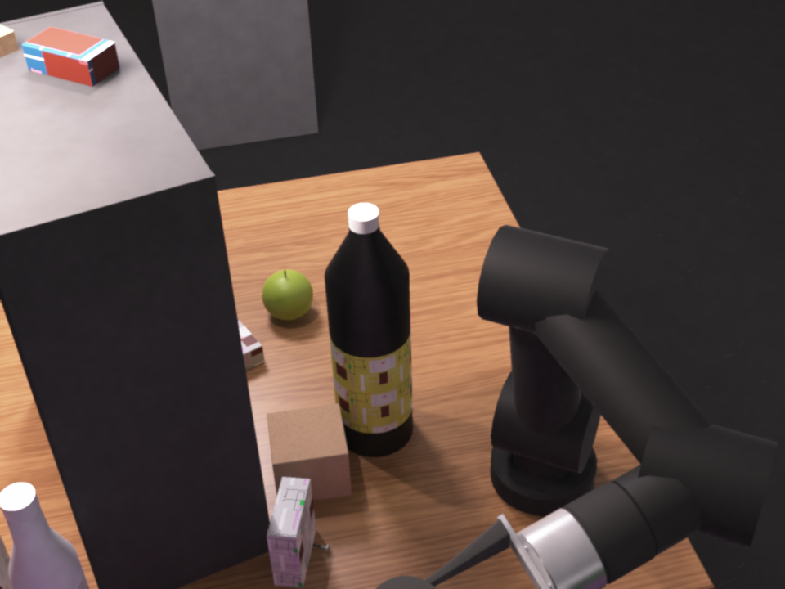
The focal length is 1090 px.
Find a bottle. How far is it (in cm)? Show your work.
Pixel: (370, 337)
Opposite edges: (328, 331), (409, 329)
Size in the image = √((409 − 328)² + (331 − 329)²) = 81 px
Actual size ≈ 8.5 cm
Distance from the camera = focal length × actual size ÷ size in the image = 1090 × 8.5 ÷ 81 = 114.4 cm
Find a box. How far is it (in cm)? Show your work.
Pixel: (71, 56)
Opposite edges: (22, 44), (119, 68)
Size in the image = √((119 − 22)² + (68 − 44)²) = 100 px
Actual size ≈ 8.6 cm
Distance from the camera = focal length × actual size ÷ size in the image = 1090 × 8.6 ÷ 100 = 93.7 cm
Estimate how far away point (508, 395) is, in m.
1.123
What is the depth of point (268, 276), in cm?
149.4
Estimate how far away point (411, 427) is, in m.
1.252
